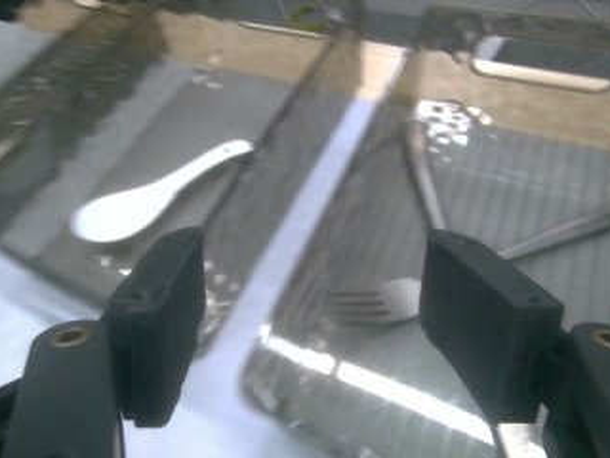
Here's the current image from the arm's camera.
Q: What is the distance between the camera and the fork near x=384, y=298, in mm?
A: 244 millimeters
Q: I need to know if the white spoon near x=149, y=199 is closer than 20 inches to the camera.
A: yes
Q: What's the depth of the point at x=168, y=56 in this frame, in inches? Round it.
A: 15 inches
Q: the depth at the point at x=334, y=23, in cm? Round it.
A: 32 centimeters
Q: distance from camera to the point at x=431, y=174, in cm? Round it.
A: 29 centimeters
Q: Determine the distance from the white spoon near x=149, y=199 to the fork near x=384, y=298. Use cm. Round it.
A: 17 centimeters
